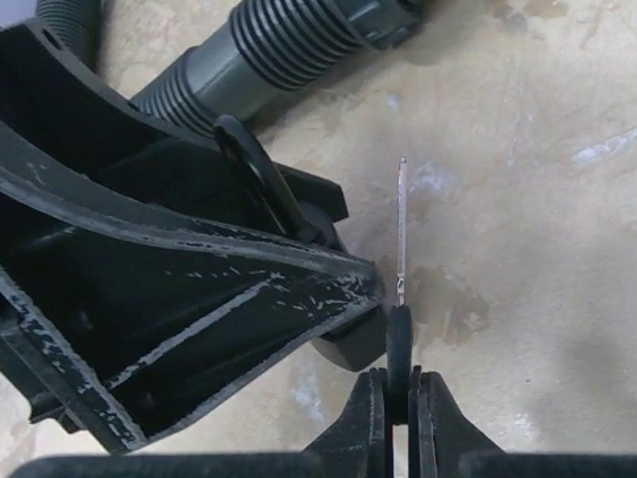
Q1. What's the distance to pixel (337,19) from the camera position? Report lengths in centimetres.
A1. Maybe 23.8 centimetres.

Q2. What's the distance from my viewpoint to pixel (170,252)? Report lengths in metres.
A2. Depth: 0.152 metres.

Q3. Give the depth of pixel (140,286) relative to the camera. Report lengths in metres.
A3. About 0.155 metres from the camera.

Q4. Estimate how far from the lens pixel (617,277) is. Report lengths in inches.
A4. Somewhere near 6.4 inches.

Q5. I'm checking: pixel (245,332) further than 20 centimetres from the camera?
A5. No

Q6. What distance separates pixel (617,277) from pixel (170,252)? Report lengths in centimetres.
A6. My estimate is 12.8 centimetres.

